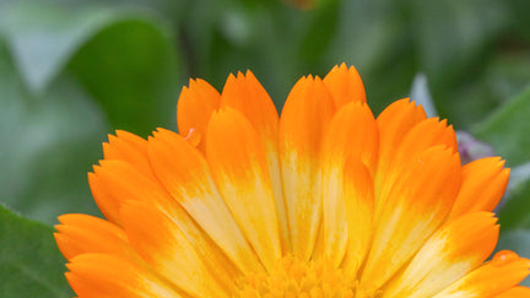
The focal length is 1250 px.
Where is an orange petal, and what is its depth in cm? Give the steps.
Pixel: (303, 160)
Endpoints: (299, 256), (307, 77)
Size in pixels = √((307 - 299)² + (256 - 77)²) = 179 px
Physical size ≈ 2.0 cm
Distance from the camera = focal length · physical size / size in pixels = 1250 · 2.0 / 179 = 14.0 cm
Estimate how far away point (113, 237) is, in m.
0.133
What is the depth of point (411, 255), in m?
0.140
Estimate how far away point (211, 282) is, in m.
0.146
